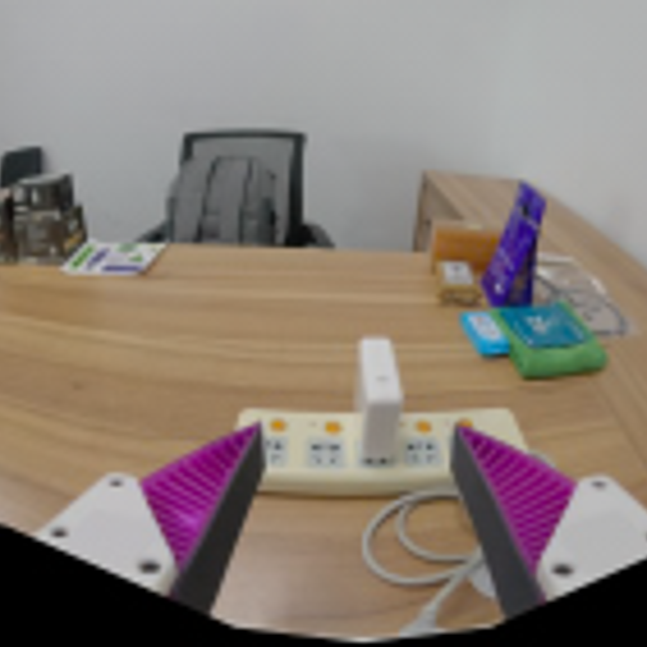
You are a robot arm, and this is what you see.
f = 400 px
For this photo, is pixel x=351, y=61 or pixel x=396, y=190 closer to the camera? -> That would be pixel x=351, y=61.
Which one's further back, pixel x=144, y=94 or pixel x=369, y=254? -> Probably pixel x=144, y=94.
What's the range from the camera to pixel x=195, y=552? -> Depth: 8 cm.
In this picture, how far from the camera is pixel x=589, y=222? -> About 103 cm from the camera.
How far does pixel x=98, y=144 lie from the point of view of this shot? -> Roughly 157 cm from the viewpoint.
